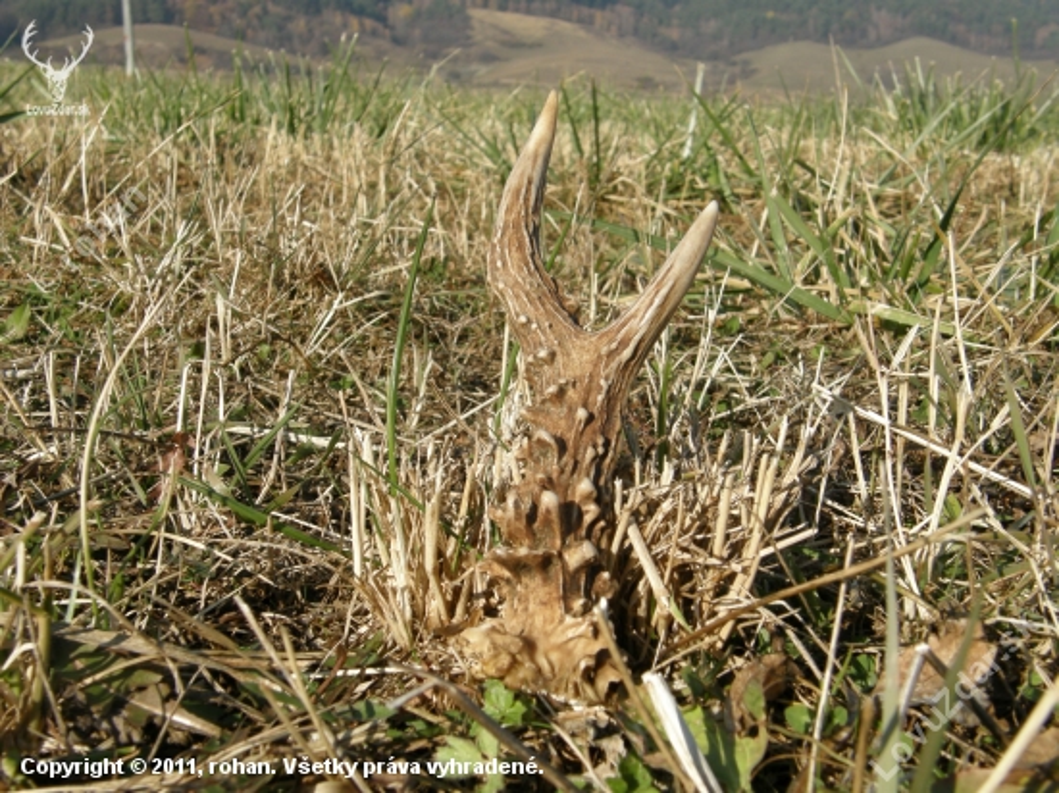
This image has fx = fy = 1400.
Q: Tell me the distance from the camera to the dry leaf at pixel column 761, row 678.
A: 44.2 cm.
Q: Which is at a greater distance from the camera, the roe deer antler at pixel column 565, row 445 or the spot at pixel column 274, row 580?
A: The spot at pixel column 274, row 580.
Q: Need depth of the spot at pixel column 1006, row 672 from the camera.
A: 46.7 cm.
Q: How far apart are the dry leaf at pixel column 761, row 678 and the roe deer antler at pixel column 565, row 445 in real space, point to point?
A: 9.6 cm.
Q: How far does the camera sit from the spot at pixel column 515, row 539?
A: 44.5 cm.
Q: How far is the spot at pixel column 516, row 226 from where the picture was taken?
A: 43.8 cm.
